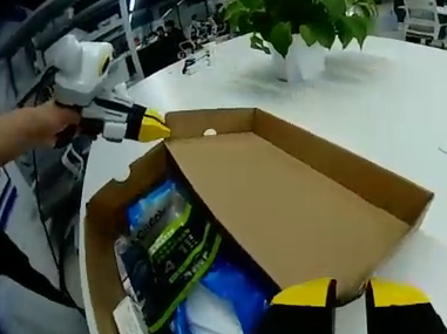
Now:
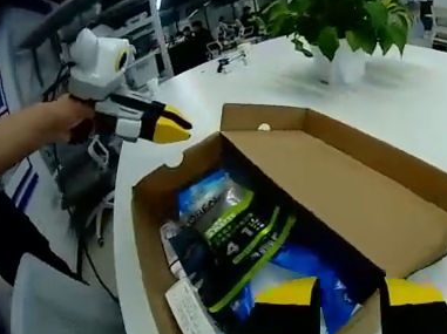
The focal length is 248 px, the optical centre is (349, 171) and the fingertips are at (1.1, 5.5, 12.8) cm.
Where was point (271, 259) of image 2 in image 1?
[201, 278]
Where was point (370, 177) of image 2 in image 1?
[317, 181]
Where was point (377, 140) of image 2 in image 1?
[325, 141]
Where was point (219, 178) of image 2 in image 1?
[166, 190]
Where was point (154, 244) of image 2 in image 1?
[106, 261]
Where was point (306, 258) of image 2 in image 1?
[234, 277]
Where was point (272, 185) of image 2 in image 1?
[201, 202]
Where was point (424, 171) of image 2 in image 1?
[376, 175]
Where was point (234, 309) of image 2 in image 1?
[171, 330]
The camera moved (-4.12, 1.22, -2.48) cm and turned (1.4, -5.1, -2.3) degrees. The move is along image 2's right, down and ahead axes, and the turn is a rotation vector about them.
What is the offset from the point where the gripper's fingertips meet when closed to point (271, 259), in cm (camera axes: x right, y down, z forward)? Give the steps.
Same point in image 1: (201, 278)
Lens distortion: too large to triangulate
Depth by eye ≈ 18.7 cm
Right of the camera ≈ -6.4 cm
Down from the camera ≈ 7.2 cm
Offset = (right, down, depth) - fingertips = (-6.4, 7.2, 18.7) - (1.1, 5.5, 12.8) = (-7.5, 1.7, 5.9) cm
Between the fingers? no
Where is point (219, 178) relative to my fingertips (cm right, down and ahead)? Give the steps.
Same point in image 1: (166, 190)
Lens distortion: too large to triangulate
Depth by eye ≈ 30.9 cm
Right of the camera ≈ -17.9 cm
Down from the camera ≈ 1.0 cm
Offset = (right, down, depth) - fingertips = (-17.9, 1.0, 30.9) - (1.1, 5.5, 12.8) = (-19.0, -4.5, 18.1) cm
Between the fingers? no
